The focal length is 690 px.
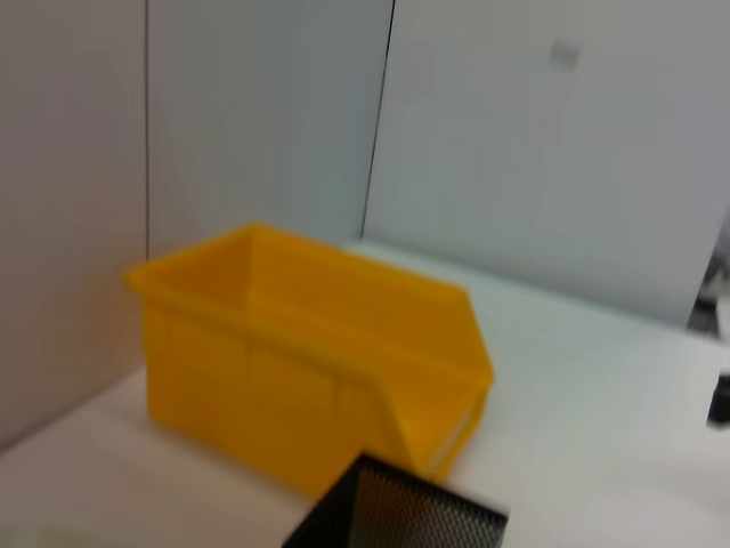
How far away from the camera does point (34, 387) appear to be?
461 millimetres

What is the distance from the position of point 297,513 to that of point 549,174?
50.8 cm

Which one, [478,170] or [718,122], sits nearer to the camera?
[718,122]

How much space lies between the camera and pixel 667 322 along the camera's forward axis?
79.2cm

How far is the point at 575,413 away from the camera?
0.57 m

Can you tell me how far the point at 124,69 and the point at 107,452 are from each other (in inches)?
9.87

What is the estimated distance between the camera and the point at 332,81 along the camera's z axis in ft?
2.34

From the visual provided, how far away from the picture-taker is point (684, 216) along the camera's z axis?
0.75m

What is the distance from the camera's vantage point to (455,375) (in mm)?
494

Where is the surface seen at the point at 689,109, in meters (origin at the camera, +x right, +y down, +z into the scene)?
(0.339, -0.172, 0.717)

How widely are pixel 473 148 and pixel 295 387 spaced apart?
485 mm

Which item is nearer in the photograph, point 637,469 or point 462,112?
point 637,469

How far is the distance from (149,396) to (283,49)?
321 mm

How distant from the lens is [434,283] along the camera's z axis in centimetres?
48.7

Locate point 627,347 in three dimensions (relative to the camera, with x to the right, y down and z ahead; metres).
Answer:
(0.268, 0.070, 0.695)

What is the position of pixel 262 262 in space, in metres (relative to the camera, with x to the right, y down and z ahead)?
(-0.074, -0.012, 0.543)

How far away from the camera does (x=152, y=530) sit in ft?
1.34

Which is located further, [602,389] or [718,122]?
[718,122]

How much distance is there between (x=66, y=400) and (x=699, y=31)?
0.66 metres

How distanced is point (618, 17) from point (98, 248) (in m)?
0.56

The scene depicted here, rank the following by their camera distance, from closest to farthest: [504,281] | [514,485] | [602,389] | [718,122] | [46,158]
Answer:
[46,158], [514,485], [602,389], [718,122], [504,281]

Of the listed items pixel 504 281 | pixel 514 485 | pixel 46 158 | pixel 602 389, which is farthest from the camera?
pixel 504 281

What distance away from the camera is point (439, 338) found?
49.5 cm
